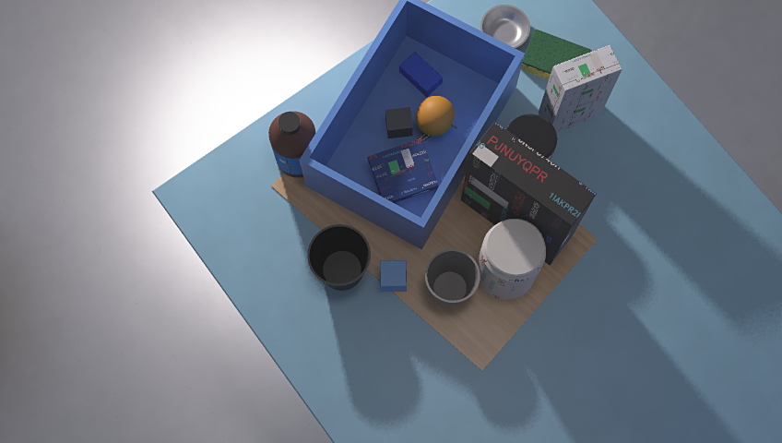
> Find which of the bottle at pixel (290, 140) and point (716, 128) lies farther from the camera.
Point (716, 128) is farther.
> Please report the distance between the lens and the box at pixel (524, 188). I need it in m.
1.43 meters.
> What's the camera's distance to point (378, 102)? I need it in m.
Roughly 1.69 meters.
> Can you tell me which is farther away, point (127, 182) or the jar at pixel (511, 258)?
Point (127, 182) is further away.
> Range to point (266, 408)? I need it in m.
2.42 meters or so.
> Looking at this photo, is point (360, 98) or point (241, 429) farther from where the picture was taken?
Probably point (241, 429).
> How far is point (495, 275) from me, looking through this camera? I need it in m.
Maybe 1.49 meters.
